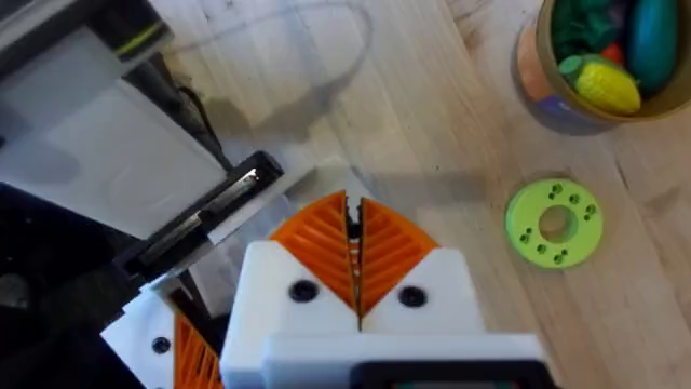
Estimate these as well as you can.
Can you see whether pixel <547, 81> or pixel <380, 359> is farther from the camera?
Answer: pixel <547, 81>
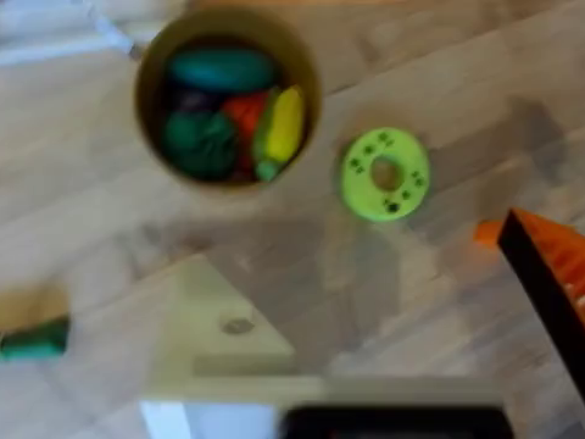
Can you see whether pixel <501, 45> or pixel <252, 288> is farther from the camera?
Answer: pixel <501, 45>
